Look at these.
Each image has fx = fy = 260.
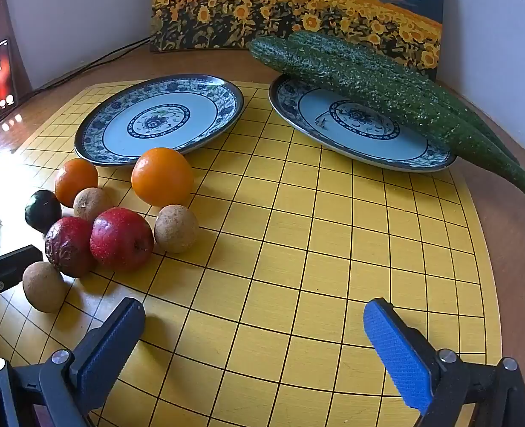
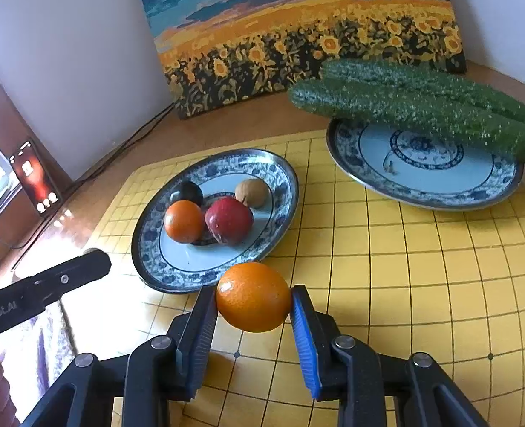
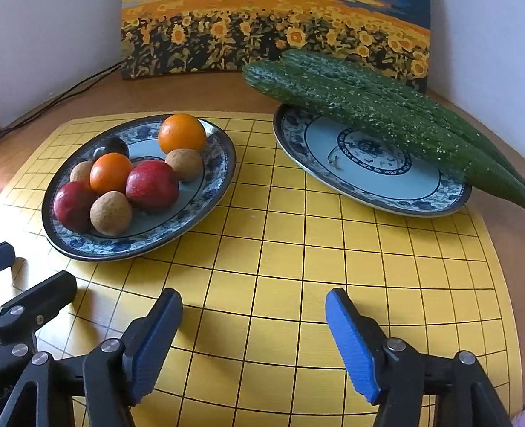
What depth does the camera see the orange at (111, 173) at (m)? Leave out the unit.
0.140

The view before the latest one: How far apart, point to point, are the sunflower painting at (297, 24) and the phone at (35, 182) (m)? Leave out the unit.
0.557

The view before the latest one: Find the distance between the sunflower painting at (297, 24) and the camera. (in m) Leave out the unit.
0.306

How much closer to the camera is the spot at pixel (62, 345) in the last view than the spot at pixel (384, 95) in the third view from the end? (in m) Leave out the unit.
0.076

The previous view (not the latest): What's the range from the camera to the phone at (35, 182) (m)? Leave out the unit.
0.384

